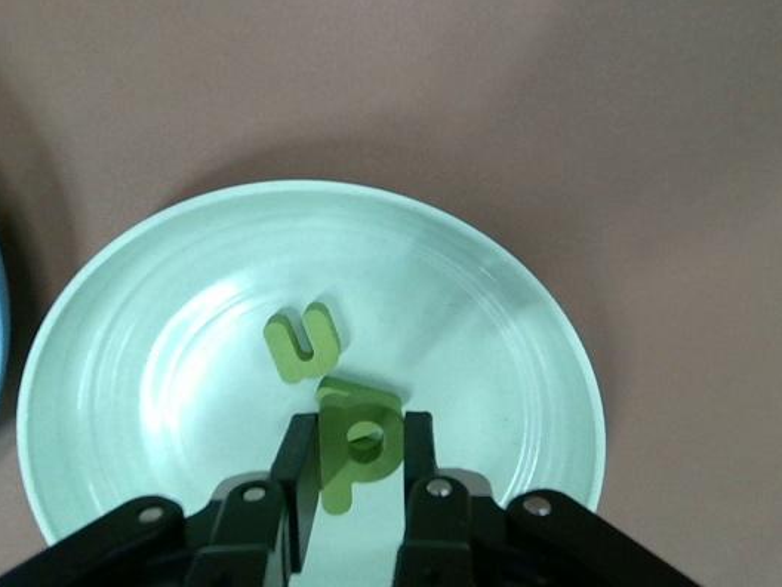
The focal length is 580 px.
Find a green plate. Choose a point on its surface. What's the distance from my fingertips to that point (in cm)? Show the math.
Where the fingertips would meet: pixel (360, 442), depth ≈ 16.4 cm
Green plate: pixel (153, 393), depth ≈ 21.1 cm
Forward = object depth − fingertip depth = 21.1 − 16.4 = 4.7 cm
Right of the fingertips ≈ -8.0 cm
Down from the fingertips ≈ -0.1 cm
Distance = √(forward² + right² + down²) = √(4.7² + (-8.0)² + (-0.1)²) = 9.3 cm
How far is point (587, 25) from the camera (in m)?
0.186
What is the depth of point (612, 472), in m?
0.227
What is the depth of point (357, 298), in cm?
20.2
